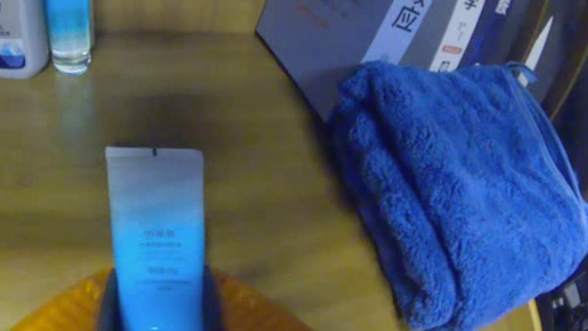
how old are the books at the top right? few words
Can't tell from the photo.
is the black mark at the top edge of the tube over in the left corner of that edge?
No, it's near the middle.
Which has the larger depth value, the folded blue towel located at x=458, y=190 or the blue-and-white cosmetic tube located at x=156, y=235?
The folded blue towel.
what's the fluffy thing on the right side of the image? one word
Towel
